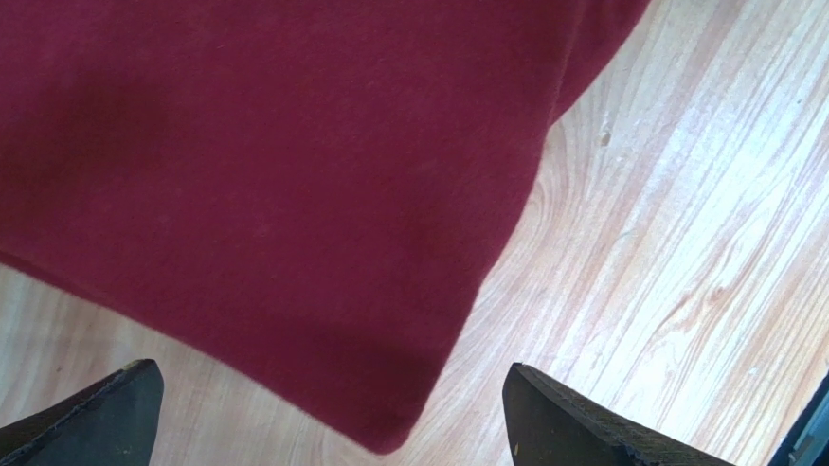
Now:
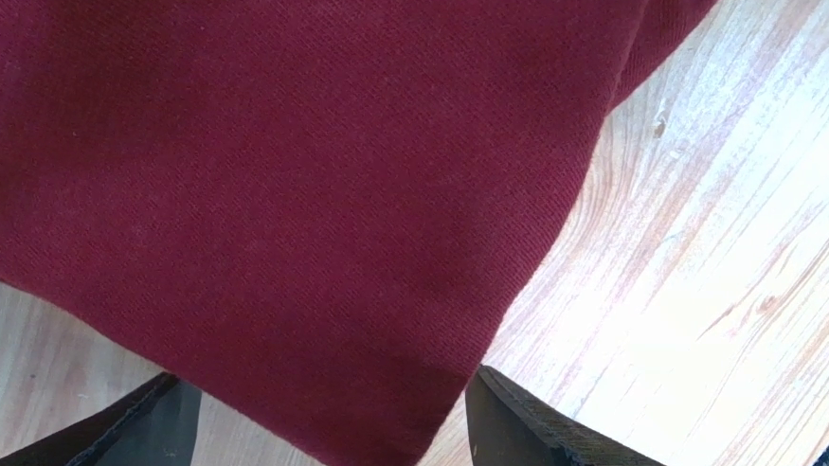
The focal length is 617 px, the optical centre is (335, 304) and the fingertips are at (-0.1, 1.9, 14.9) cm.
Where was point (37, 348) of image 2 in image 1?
[63, 343]
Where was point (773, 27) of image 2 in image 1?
[693, 51]
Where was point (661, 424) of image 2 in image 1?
[633, 411]
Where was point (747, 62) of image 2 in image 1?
[674, 80]
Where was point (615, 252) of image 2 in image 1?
[576, 248]
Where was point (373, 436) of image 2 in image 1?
[370, 401]
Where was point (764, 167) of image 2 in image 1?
[700, 170]
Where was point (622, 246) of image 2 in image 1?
[582, 243]
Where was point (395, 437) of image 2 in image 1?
[390, 400]
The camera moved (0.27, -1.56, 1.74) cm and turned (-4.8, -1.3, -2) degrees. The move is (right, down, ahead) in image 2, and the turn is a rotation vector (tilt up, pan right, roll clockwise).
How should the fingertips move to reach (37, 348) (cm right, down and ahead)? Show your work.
Same point in image 1: (63, 343)
Lens distortion: small
Without the rotation = (63, 343) rotated by (4.8, 1.3, 2) degrees = (80, 282)
Parallax in y = 282 - 348 = -66 px
Pixels from centre = 282 - 304 = -22 px
Depth = (focal length * move down - pixels from centre * move ahead) / parallax = (617 * (-1.56) - (-22) * 1.74) / (-66) = (-962.52 - (-38.28)) / (-66) = -924.24 / (-66) = 14.0 cm
Right of the camera = (x - centre x) * depth / focal length = (37 - 335) * 14.0 / 617 = -6.8 cm
Down from the camera = (y - centre y) * depth / focal length = (348 - 304) * 14.0 / 617 = 1.0 cm
Offset = (right, down, depth) - fingertips = (-6.8, 1.0, 14.0) - (-0.1, 1.9, 14.9) = (-6.7, -0.9, -0.9) cm
Would closing now pinch that exact spot? no
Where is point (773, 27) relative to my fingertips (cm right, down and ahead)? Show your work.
Same point in image 1: (693, 51)
Lens distortion: small
Without the rotation = (693, 51) rotated by (4.8, 1.3, 2) degrees = (736, -2)
Parallax in x = 736 - 773 = -37 px
Pixels from centre = 736 - 335 = 401 px
Depth = (focal length * move right - pixels from centre * move ahead) / parallax = (617 * 0.27 - 401 * 1.74) / (-37) = (166.59 - 697.74) / (-37) = -531.15 / (-37) = 14.4 cm
Right of the camera: about 10.4 cm
Down from the camera: about -6.6 cm
Offset = (right, down, depth) - fingertips = (10.4, -6.6, 14.4) - (-0.1, 1.9, 14.9) = (10.5, -8.5, -0.5) cm
Would closing now pinch that exact spot? no
